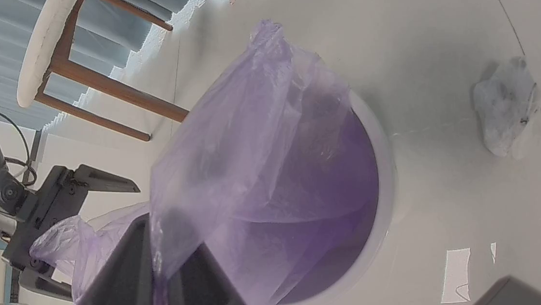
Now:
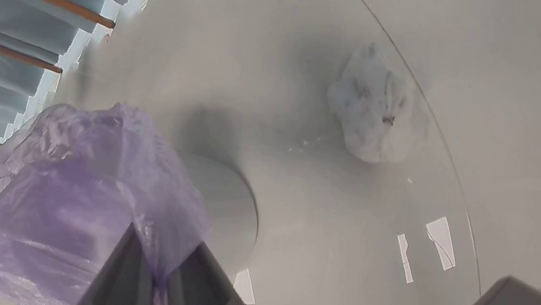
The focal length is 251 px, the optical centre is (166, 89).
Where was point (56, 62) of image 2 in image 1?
[168, 20]
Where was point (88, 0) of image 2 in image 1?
out of view
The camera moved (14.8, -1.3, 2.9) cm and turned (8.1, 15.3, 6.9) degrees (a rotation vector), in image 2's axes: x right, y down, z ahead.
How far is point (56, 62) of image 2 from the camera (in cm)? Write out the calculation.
Match in image 1: (168, 20)
Lens distortion: too large to triangulate
Estimated depth ≈ 89.4 cm
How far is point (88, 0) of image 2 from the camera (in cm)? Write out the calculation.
Match in image 1: out of view, so can't triangulate
Estimated depth ≈ 71.3 cm
